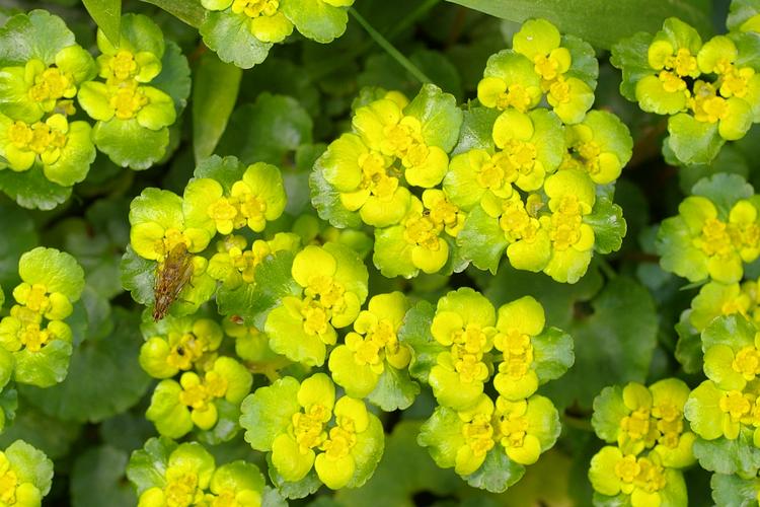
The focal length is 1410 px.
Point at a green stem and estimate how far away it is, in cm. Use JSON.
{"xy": [390, 49], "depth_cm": 18.6}
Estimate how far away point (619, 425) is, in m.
0.18
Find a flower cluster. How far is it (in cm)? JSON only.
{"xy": [484, 166], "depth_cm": 16.9}
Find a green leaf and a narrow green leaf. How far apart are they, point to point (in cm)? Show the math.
Green leaf: pixel (609, 343), depth ~ 20.2 cm
Narrow green leaf: pixel (212, 101), depth ~ 19.4 cm
Offset across the image ~ 6.5 cm
Depth offset = 20.2 - 19.4 = 0.8 cm
Straight-line distance = sqrt(offset across the image**2 + depth offset**2) = sqrt(6.5**2 + 0.8**2) = 6.5 cm
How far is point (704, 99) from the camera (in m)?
0.18
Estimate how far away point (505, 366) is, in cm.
16.9
